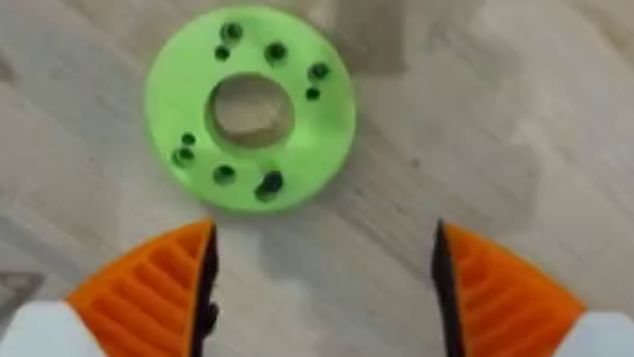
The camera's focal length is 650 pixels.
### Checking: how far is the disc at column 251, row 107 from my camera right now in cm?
29.2 centimetres

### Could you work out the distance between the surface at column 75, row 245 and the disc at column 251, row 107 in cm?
11.2 centimetres

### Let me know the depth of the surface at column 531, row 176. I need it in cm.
30.9 centimetres

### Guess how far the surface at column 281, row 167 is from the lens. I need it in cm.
28.4 centimetres

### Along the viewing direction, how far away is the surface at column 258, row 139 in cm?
29.7 centimetres

